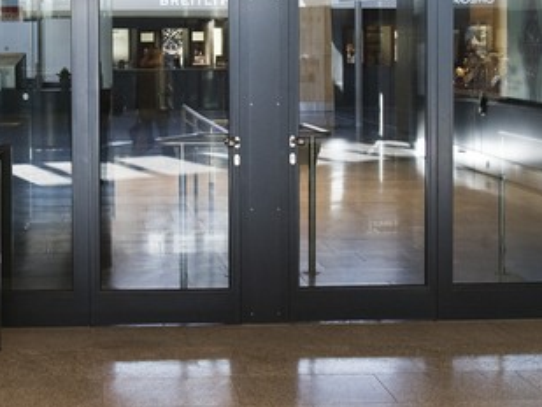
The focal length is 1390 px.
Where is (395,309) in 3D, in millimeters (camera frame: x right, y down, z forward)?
(769, 660, 8857)

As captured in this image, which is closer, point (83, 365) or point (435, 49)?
point (83, 365)

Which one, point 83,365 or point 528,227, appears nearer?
point 83,365

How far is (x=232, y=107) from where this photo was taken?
862 centimetres

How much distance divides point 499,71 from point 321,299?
184cm

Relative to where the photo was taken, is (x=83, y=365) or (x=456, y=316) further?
(x=456, y=316)

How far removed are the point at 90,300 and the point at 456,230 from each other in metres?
2.41

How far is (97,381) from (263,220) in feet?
6.52

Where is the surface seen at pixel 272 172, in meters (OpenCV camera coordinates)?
(0.01, -0.19, 8.68)

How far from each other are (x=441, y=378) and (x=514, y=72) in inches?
100

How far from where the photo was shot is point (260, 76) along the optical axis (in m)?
8.62

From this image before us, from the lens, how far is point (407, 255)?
29.6 ft

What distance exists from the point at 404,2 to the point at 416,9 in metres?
0.09

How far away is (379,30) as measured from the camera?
8.83 metres

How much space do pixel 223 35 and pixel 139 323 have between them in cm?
186

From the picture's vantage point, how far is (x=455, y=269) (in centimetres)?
916

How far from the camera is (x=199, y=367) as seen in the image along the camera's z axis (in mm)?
7471

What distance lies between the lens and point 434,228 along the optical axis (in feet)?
29.2

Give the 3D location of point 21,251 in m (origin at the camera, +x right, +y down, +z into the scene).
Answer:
(-1.55, 0.30, 8.60)

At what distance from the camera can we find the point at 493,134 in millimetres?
9201

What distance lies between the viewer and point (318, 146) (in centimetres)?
887
